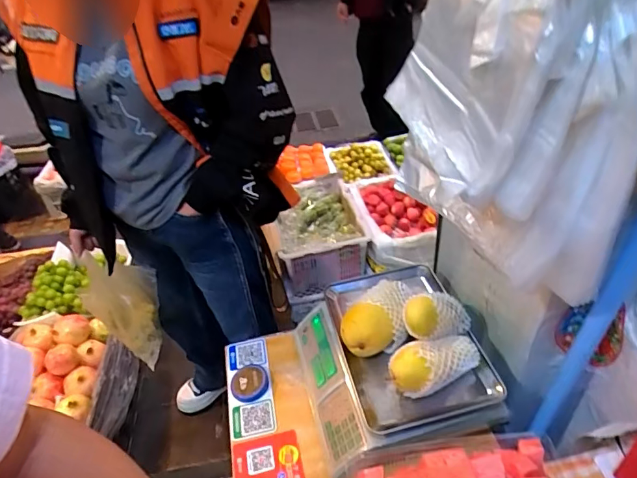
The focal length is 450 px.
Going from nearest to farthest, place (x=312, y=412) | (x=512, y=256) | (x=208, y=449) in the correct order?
(x=512, y=256) < (x=312, y=412) < (x=208, y=449)

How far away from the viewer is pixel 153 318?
118.0 cm

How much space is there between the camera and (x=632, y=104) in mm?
423

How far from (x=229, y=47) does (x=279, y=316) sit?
2.834 ft

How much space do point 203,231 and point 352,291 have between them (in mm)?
350

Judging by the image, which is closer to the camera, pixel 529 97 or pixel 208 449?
pixel 529 97

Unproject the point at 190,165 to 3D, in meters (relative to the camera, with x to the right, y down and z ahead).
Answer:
(-0.251, -0.144, 0.884)

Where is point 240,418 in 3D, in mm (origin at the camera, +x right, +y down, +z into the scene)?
(-157, 361, 902)

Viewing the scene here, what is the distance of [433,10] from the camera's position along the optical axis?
62.6cm

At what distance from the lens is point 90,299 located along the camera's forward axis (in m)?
1.11

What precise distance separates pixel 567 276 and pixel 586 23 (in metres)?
0.31

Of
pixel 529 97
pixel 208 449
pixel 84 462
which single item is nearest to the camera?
pixel 84 462

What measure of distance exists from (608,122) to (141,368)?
68.86 inches

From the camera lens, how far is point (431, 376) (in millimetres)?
710

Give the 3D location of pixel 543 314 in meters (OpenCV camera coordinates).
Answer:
(0.361, 0.122, 0.722)

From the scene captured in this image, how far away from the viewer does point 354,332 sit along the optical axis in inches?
31.40

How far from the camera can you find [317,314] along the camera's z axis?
983mm

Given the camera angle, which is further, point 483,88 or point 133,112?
point 133,112

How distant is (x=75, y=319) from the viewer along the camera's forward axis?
1500 mm

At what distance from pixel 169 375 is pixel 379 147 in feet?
4.45

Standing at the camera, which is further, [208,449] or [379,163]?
[379,163]

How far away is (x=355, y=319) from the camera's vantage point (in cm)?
79.4

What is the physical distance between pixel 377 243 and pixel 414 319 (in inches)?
26.50
